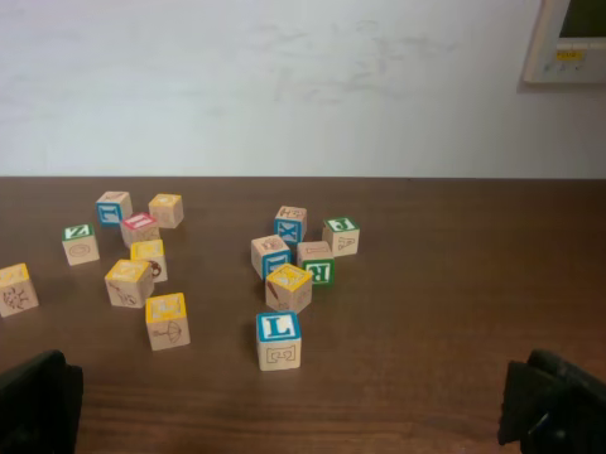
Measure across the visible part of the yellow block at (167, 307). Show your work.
Real size ≈ 3.0 cm
Edge pixels: (146, 310), (185, 305)
Apparent size = sqrt((185 - 146)^2 + (310 - 305)^2) = 39 px
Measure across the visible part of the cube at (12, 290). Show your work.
Real size ≈ 4.1 cm
Edge pixels: (5, 268), (19, 312)
Apparent size = sqrt((19 - 5)^2 + (312 - 268)^2) = 46 px
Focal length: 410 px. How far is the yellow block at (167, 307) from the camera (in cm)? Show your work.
Depth = focal length * real size / apparent size = 410 * 3.0 / 39 = 31.5 cm
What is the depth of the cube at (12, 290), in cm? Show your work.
Depth = focal length * real size / apparent size = 410 * 4.1 / 46 = 36.5 cm
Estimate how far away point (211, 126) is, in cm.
60.2
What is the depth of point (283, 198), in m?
0.573
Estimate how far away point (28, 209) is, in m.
0.546
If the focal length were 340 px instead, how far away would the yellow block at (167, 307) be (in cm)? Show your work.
Depth = focal length * real size / apparent size = 340 * 3.0 / 39 = 26.2 cm
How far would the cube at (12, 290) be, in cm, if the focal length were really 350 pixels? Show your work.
Depth = focal length * real size / apparent size = 350 * 4.1 / 46 = 31.2 cm
